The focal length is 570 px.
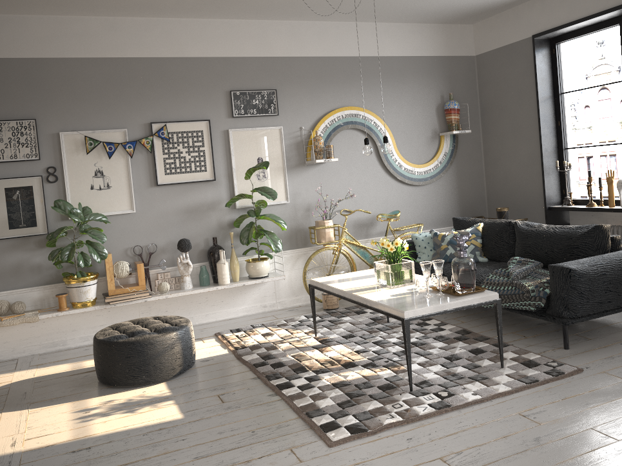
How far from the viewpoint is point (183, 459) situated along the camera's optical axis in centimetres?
294

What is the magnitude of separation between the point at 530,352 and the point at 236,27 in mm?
4029

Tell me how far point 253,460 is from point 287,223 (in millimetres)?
3363

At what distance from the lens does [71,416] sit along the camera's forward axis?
363 cm

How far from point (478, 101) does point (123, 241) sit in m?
4.43

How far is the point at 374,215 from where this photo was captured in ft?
21.0

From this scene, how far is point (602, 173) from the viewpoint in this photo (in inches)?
1622

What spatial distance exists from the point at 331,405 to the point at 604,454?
4.63ft

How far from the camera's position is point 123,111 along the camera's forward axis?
208 inches

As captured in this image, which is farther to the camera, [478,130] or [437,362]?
[478,130]

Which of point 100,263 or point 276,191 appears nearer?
point 100,263

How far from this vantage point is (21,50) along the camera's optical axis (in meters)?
4.91

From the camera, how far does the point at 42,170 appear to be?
5044mm

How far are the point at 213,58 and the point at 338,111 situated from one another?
1.43 meters

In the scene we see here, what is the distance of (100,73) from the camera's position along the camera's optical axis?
5179mm

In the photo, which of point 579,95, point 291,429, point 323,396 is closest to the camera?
point 291,429

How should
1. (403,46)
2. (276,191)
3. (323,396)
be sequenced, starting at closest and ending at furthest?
(323,396) < (276,191) < (403,46)

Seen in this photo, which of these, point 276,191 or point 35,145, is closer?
point 35,145

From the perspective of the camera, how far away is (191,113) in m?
5.53

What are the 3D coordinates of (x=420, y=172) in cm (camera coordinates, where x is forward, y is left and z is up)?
(657, -126, 70)

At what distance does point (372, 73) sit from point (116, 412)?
4.39 m

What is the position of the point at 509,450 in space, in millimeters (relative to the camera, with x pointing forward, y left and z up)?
(2746, -929, -1018)

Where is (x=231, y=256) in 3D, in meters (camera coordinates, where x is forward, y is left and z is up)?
(5.55, 0.77, -0.23)
